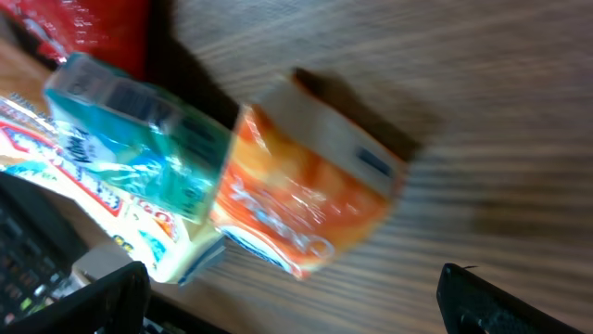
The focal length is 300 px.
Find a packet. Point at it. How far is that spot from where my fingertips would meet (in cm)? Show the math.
Where the fingertips would meet: pixel (293, 276), depth ≈ 9.5 cm
Packet: pixel (309, 188), depth ≈ 8.8 cm
Forward = object depth - fingertip depth = 8.8 - 9.5 = -0.7 cm
Right of the fingertips ≈ 0.5 cm
Down from the fingertips ≈ -2.8 cm
Distance = sqrt(forward^2 + right^2 + down^2) = sqrt((-0.7)^2 + 0.5^2 + (-2.8)^2) = 2.9 cm
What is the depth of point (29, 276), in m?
0.414
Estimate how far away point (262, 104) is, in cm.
8.9
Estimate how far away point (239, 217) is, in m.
0.112
